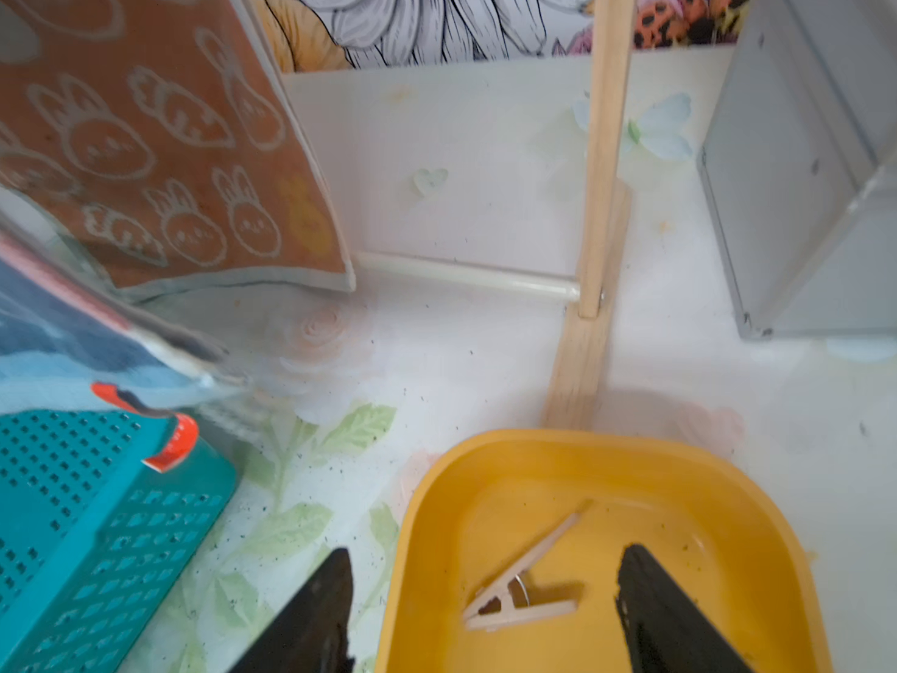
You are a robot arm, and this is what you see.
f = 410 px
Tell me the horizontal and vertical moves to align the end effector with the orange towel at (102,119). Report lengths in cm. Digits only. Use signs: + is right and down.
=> (-24.7, -8.4)
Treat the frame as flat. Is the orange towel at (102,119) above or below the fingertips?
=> above
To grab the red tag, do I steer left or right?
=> left
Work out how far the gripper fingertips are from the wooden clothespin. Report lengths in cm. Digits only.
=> 13.6
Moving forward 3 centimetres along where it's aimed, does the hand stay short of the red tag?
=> yes
